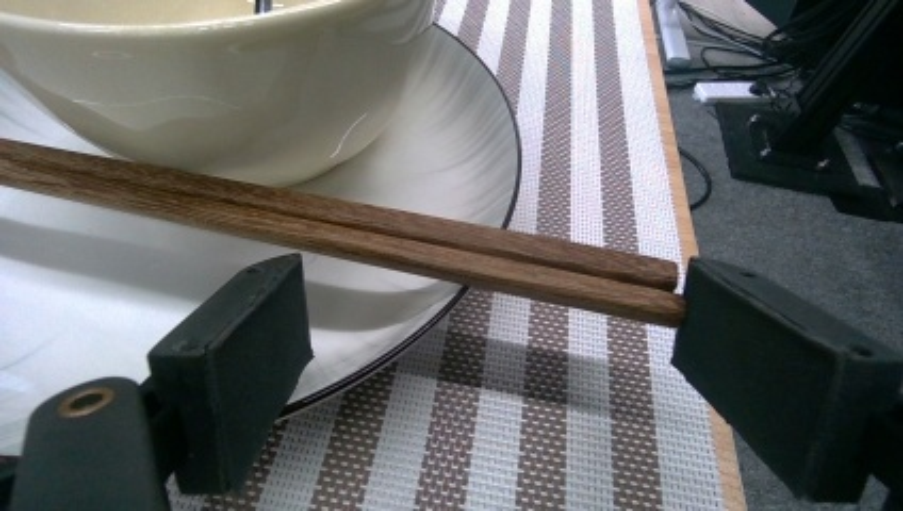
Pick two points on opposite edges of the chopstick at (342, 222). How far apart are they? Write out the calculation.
Real size ~ 1.1 cm
Edge pixels: (336, 255), (346, 203)
Size in pixels = sqrt((346 - 336)**2 + (255 - 203)**2) = 53 px
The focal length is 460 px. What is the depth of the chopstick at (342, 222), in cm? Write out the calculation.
Distance from the camera = focal length * real size / size in pixels = 460 * 1.1 / 53 = 9.5 cm
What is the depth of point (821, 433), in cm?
6.1
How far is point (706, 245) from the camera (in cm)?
100.2
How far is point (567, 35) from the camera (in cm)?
24.0
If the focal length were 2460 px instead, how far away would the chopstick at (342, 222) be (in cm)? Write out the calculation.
Distance from the camera = focal length * real size / size in pixels = 2460 * 1.1 / 53 = 51.1 cm
